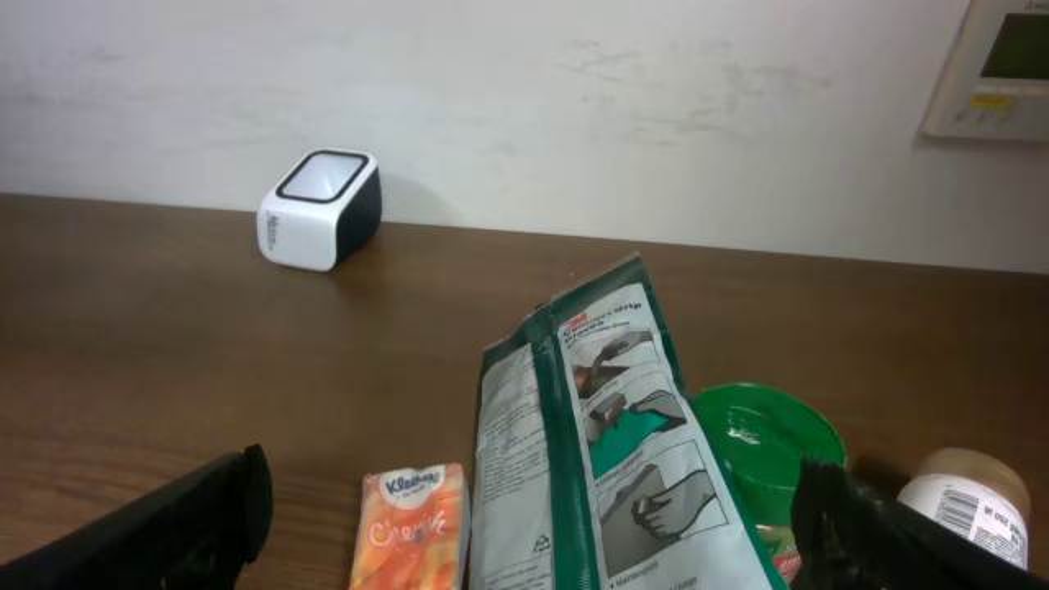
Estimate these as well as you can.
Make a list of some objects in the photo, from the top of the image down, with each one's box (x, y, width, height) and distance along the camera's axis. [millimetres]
1. white wall thermostat: [923, 0, 126, 141]; 501 mm
2. white wall thermostat: [257, 149, 125, 121]; 510 mm
3. green and white packet: [469, 256, 316, 334]; 245 mm
4. green plastic cup: [692, 384, 154, 198]; 238 mm
5. white pill bottle: [898, 447, 133, 123]; 254 mm
6. orange tissue pack: [349, 464, 120, 126]; 255 mm

